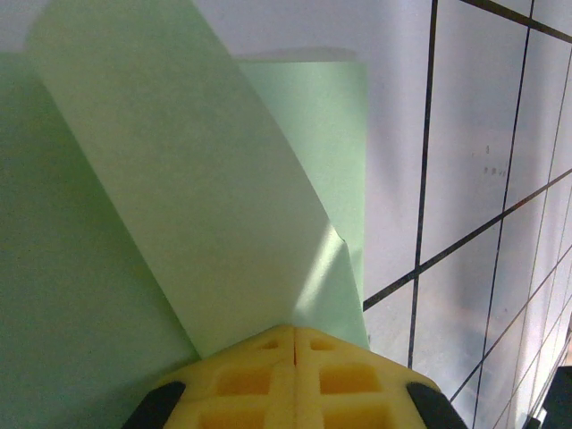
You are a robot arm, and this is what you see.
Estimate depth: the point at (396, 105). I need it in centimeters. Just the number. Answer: 10.9
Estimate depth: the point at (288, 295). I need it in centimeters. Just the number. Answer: 8.8
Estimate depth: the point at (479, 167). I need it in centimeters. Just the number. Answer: 16.5
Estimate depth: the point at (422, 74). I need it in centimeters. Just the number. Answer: 11.5
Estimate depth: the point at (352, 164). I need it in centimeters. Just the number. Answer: 9.9
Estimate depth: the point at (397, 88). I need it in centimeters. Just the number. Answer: 10.7
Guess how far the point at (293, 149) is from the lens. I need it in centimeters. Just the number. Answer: 8.3
